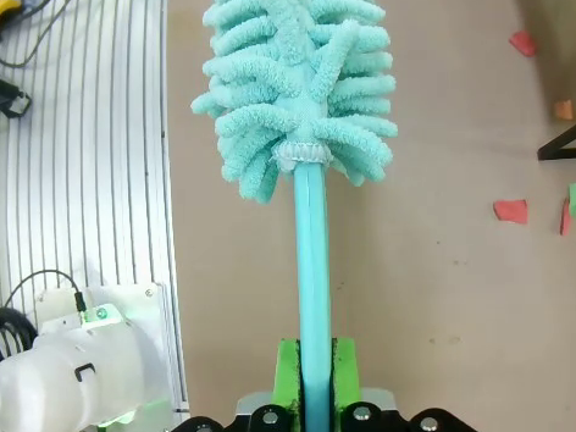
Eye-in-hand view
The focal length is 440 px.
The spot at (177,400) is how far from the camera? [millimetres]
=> Roughly 596 mm from the viewpoint.
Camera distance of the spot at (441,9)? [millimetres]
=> 431 mm, roughly.
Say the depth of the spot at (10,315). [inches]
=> Roughly 25.7 in from the viewpoint.
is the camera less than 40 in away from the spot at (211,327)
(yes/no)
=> yes
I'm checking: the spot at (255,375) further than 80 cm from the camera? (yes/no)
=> no
